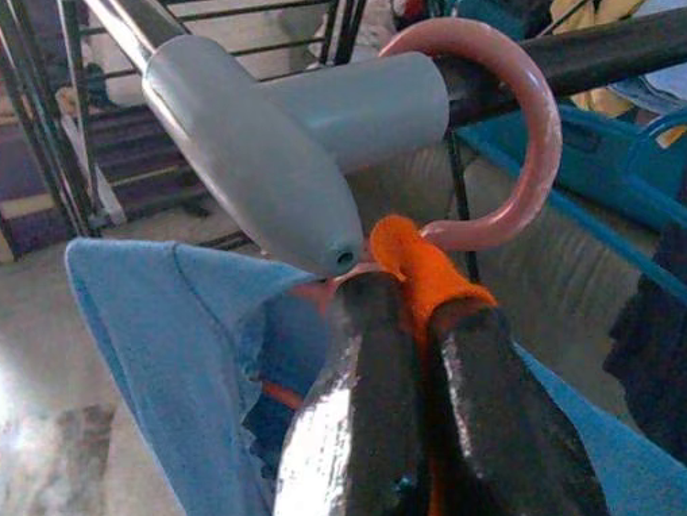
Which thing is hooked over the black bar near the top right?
The pink hanger is hooked over the black bar.

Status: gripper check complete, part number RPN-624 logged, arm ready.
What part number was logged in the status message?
The part number logged was RPN-624.

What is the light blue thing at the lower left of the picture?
A piece of blue fabric

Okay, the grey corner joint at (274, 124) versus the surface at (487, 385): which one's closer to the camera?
The surface at (487, 385)

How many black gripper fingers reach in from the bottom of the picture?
There are two black gripper fingers.

